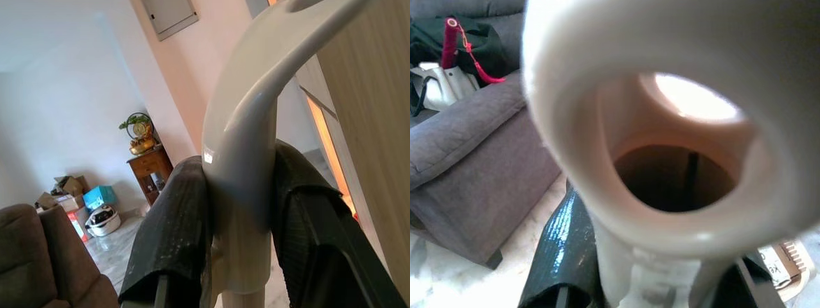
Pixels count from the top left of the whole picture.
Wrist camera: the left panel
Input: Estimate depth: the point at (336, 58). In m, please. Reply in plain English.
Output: In camera coordinates, the point at (336, 58) has a depth of 0.730 metres.
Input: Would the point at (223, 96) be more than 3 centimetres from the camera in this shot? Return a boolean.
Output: True
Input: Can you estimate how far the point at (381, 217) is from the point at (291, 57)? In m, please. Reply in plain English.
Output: Going straight from the point at (291, 57) to the point at (381, 217) covers 0.941 metres.
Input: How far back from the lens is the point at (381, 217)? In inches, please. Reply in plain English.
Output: From the lens, the point at (381, 217) is about 32.7 inches away.
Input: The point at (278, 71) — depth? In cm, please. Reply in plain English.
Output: The point at (278, 71) lies at roughly 6.1 centimetres from the camera.
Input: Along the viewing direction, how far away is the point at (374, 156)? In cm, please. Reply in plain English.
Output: The z-distance from the camera to the point at (374, 156) is 78.4 centimetres.
